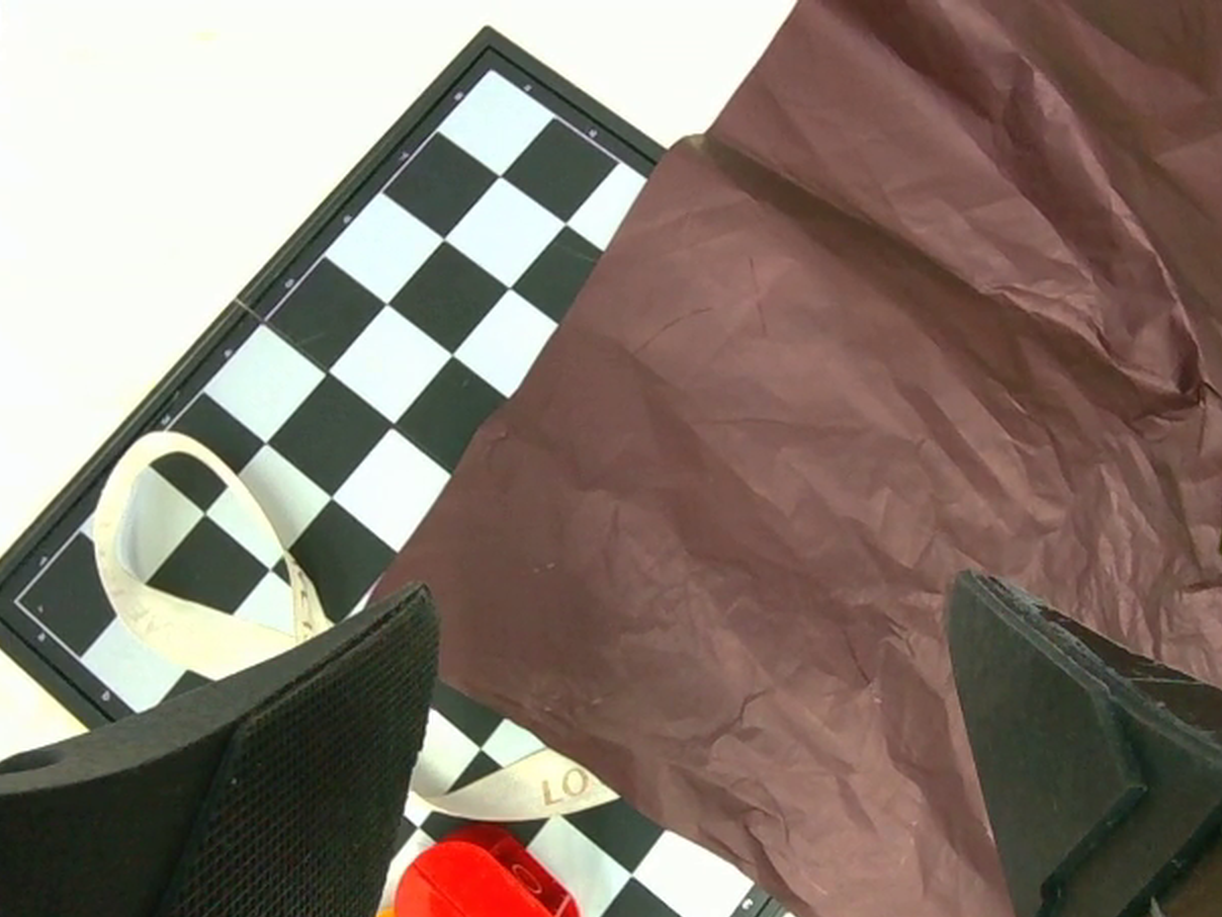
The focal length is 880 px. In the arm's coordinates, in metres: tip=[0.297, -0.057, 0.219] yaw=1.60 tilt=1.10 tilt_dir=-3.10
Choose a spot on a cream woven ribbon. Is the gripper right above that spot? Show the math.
Cream woven ribbon: pixel (205, 638)
Spot straight below the gripper: (712, 649)
Error right in the picture ≈ -0.190 m
Error up in the picture ≈ 0.004 m
Picture right, in the arm's axes = (cos(yaw), sin(yaw)) = (cos(1.60), sin(1.60)) = (-0.029, 1.000)
Picture up, in the arm's axes = (-sin(yaw), cos(yaw)) = (-1.000, -0.029)
Move = error right · picture right + error up · picture up = -0.190 · (-0.029, 1.000) + 0.004 · (-1.000, -0.029) = (0.002, -0.190) m
Target = tip + move = (0.297, -0.057) + (0.002, -0.190) = (0.299, -0.247) m
Distance to move = √(0.002² + (-0.190)²) = 0.190 m
Lined up (within 0.02 m)? 0.190 ≥ 0.02, so no
